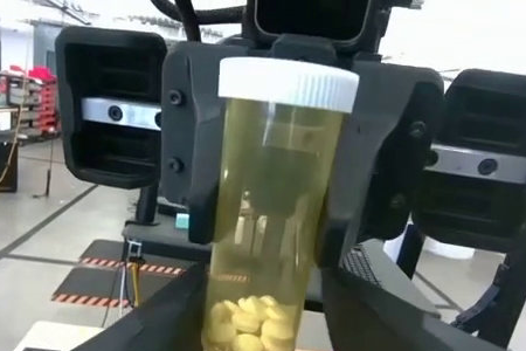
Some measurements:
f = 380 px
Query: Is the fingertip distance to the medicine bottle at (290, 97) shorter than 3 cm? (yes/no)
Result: No
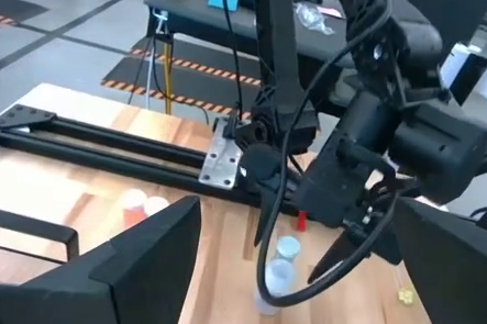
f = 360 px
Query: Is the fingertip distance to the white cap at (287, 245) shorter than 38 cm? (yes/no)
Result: Yes
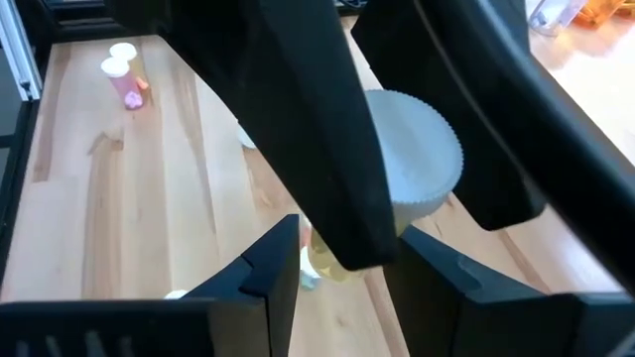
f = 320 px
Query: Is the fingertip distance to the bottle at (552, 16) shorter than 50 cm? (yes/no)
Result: Yes
